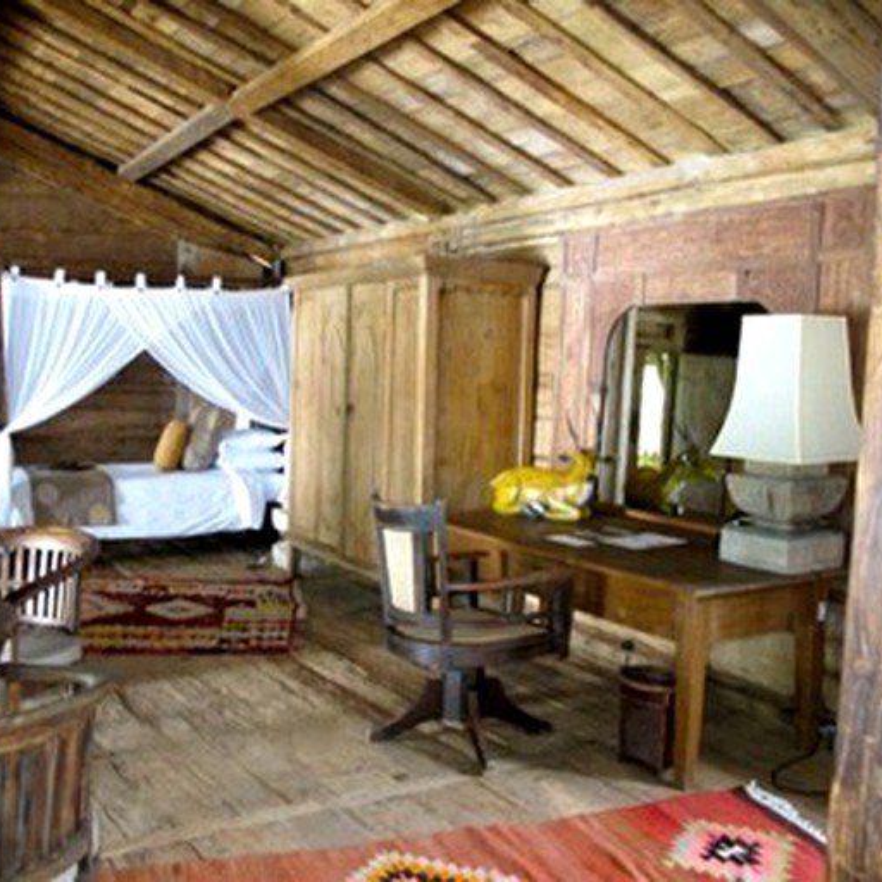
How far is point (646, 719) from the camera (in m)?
3.16
